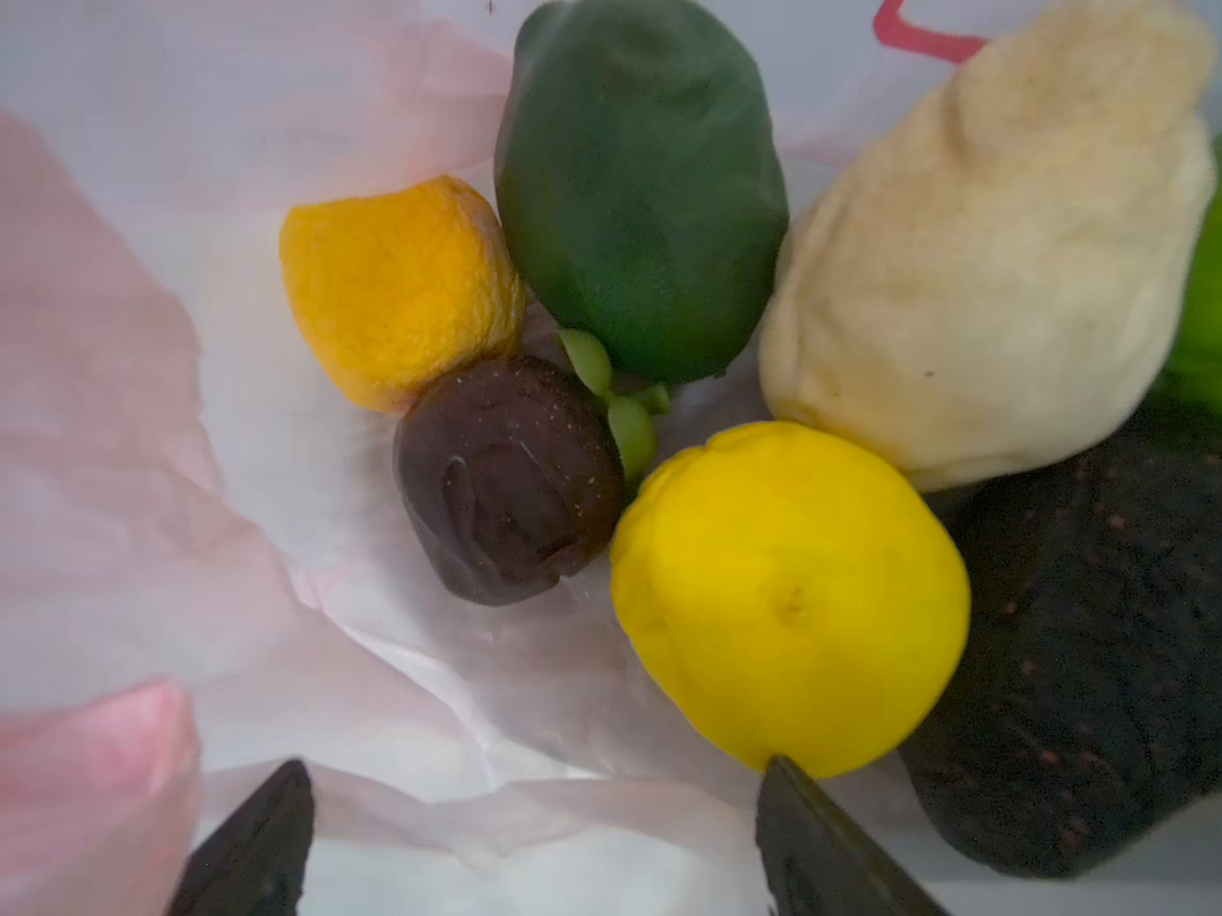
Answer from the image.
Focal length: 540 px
The horizontal direction the yellow fruit at 787,565 must move in the image to reach the plastic bag at 481,739 is left.
Judged by distance to the camera, the plastic bag at 481,739 versus the yellow fruit at 787,565 is farther.
Considering only the image's vertical axis, the way the plastic bag at 481,739 lies from the yellow fruit at 787,565 is down.
